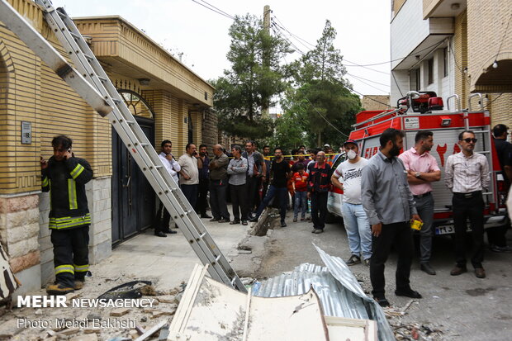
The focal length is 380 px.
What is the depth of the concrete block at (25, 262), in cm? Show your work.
Endpoints: (10, 265), (40, 257)
Real size ~ 35.4 cm
Size in pixels = sqrt((40 - 10)**2 + (265 - 257)**2) = 31 px
Depth = focal length * real size / size in pixels = 380 * 35.4 / 31 = 433.9 cm
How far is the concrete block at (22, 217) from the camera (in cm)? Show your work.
Endpoints: (5, 221), (39, 215)
Real size ~ 38.6 cm
Size in pixels = sqrt((39 - 5)**2 + (221 - 215)**2) = 35 px
Depth = focal length * real size / size in pixels = 380 * 38.6 / 35 = 419.1 cm
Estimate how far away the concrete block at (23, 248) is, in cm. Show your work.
Endpoints: (8, 250), (39, 244)
Real size ~ 35.9 cm
Size in pixels = sqrt((39 - 8)**2 + (250 - 244)**2) = 32 px
Depth = focal length * real size / size in pixels = 380 * 35.9 / 32 = 426.3 cm
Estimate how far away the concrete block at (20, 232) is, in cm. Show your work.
Endpoints: (5, 236), (39, 228)
Real size ~ 39.4 cm
Size in pixels = sqrt((39 - 5)**2 + (236 - 228)**2) = 35 px
Depth = focal length * real size / size in pixels = 380 * 39.4 / 35 = 427.8 cm
